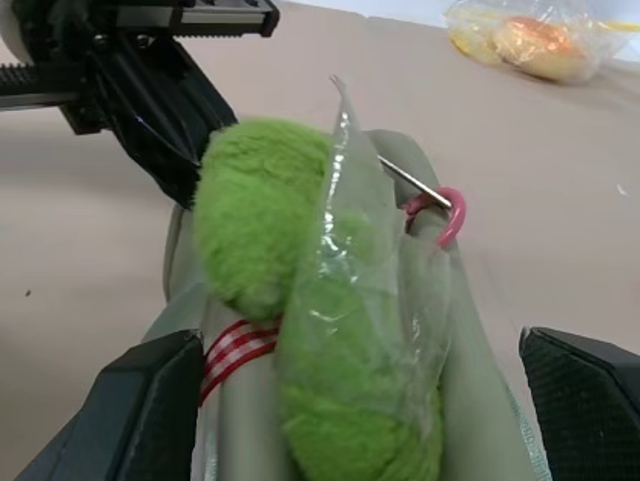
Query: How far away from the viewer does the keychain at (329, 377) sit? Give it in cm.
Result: 8.5 centimeters.
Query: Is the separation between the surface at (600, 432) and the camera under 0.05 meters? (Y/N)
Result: N.
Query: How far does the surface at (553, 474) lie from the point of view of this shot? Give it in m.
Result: 0.093 meters.
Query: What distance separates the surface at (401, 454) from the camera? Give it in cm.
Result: 8.3 centimeters.
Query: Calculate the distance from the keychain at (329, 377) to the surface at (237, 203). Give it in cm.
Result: 3.3 centimeters.
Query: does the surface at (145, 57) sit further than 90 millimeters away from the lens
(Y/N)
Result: Y.
